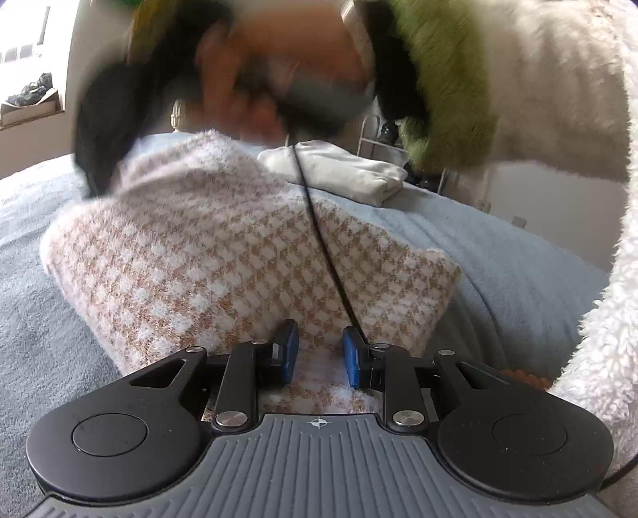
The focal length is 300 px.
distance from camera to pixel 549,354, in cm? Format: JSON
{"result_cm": 19.1}
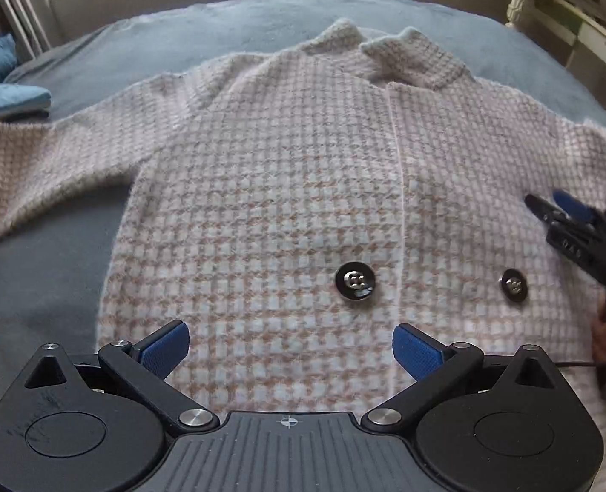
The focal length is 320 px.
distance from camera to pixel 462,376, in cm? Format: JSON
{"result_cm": 7.6}
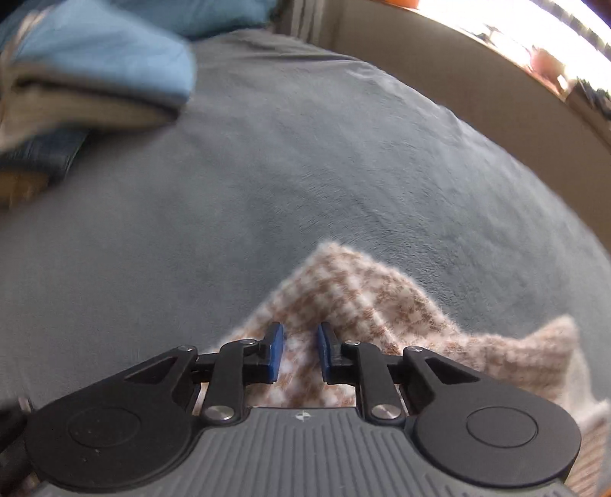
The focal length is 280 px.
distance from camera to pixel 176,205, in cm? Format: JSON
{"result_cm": 22.4}
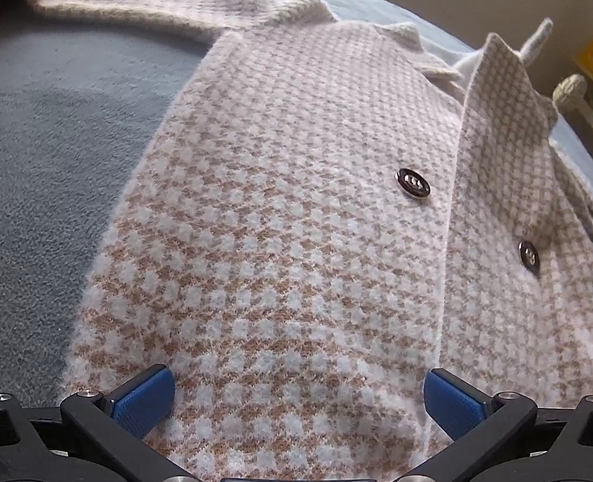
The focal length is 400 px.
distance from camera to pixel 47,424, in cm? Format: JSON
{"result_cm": 7.9}
